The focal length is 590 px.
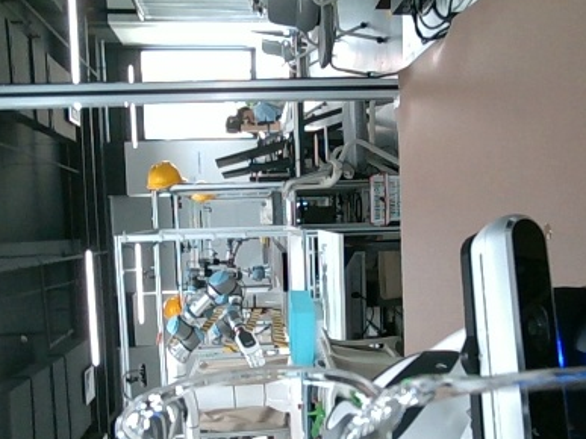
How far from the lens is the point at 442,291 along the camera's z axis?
1.02 m

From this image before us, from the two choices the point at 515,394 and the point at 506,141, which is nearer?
the point at 515,394

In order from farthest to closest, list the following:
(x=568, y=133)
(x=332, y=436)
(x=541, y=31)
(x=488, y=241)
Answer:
1. (x=541, y=31)
2. (x=568, y=133)
3. (x=488, y=241)
4. (x=332, y=436)

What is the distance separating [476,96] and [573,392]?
674 millimetres

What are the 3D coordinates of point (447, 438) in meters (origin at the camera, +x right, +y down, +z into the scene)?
(0.083, 0.118, 0.303)

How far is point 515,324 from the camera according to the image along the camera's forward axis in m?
0.24

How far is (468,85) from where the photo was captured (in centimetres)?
88.1

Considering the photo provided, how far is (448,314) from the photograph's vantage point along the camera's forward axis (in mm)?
997

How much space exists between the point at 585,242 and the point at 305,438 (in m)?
0.53

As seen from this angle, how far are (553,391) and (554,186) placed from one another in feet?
1.50

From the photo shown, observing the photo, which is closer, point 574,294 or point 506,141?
point 574,294

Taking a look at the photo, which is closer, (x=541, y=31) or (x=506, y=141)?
(x=541, y=31)

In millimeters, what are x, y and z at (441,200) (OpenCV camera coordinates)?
(261, -33, 1023)

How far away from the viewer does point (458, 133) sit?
929mm

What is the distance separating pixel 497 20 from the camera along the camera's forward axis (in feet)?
2.54

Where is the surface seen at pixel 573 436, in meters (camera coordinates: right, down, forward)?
(0.123, 0.095, 0.242)

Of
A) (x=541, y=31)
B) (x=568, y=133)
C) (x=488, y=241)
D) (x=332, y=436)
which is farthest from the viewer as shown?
(x=541, y=31)

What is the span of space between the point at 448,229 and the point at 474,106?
222 millimetres

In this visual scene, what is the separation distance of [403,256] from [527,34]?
2.185ft

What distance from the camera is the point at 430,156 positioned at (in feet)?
3.53

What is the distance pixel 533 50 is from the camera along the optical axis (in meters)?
0.68

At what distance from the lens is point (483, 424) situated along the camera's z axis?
0.24 meters

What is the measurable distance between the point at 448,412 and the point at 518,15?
571 mm
